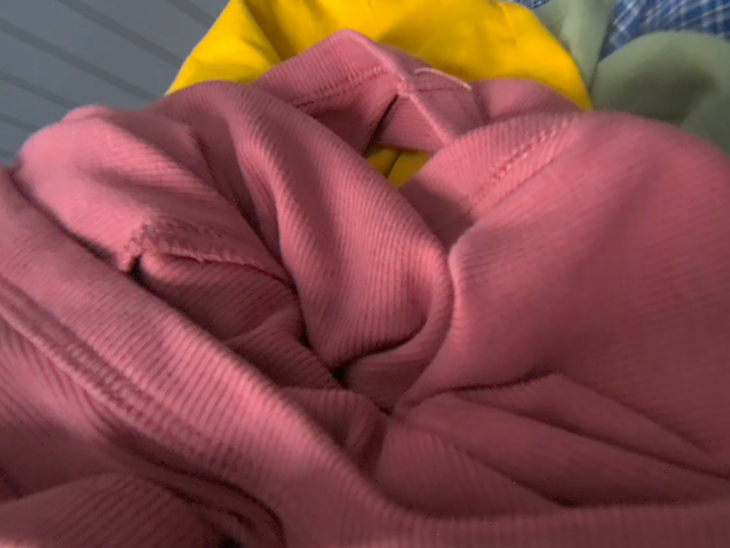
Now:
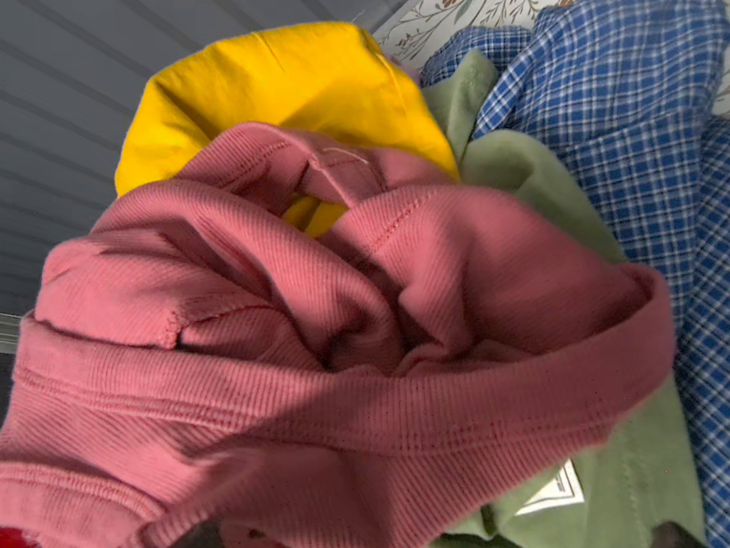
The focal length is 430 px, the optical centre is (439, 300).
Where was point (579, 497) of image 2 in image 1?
out of view
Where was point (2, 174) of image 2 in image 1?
hidden
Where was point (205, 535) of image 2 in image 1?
on the gripper
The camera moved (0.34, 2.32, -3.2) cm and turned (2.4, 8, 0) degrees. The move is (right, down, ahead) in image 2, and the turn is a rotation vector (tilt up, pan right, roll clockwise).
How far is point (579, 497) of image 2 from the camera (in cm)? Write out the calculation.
In image 1: out of view, so can't triangulate
Depth by eye ≈ 17.3 cm
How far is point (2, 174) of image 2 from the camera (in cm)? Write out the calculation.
In image 1: hidden, so can't triangulate
Depth by eye ≈ 49.1 cm
